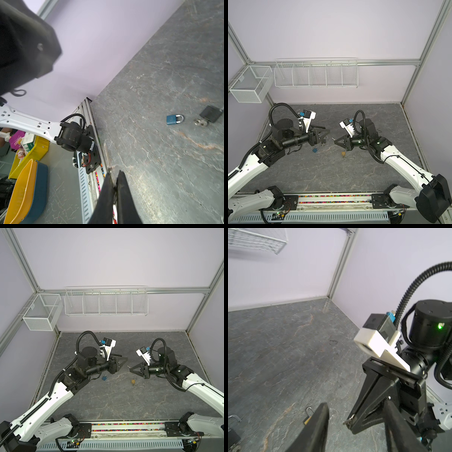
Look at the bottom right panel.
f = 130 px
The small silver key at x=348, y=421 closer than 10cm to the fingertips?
Yes.
